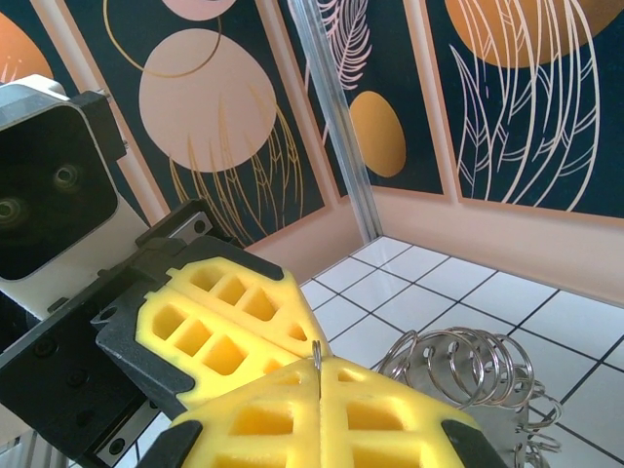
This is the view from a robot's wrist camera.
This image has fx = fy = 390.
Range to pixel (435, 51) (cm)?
In camera coordinates, pixel (435, 51) has a depth of 57.2 centimetres.

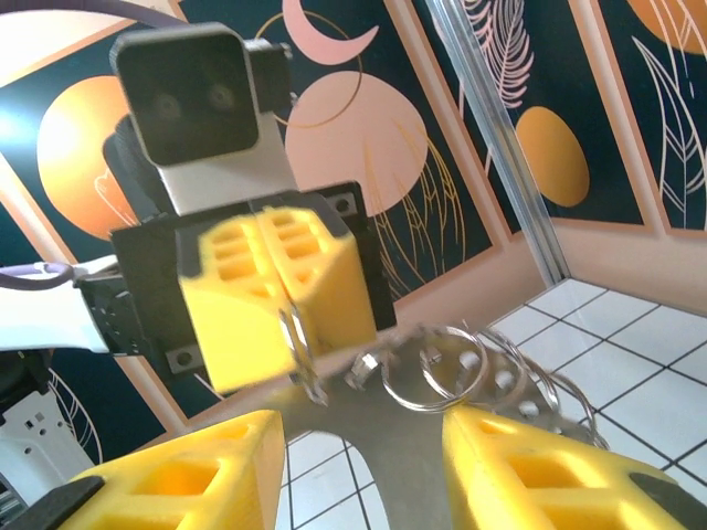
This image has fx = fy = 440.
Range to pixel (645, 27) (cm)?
In camera coordinates, pixel (645, 27) has a depth of 46.3 centimetres.

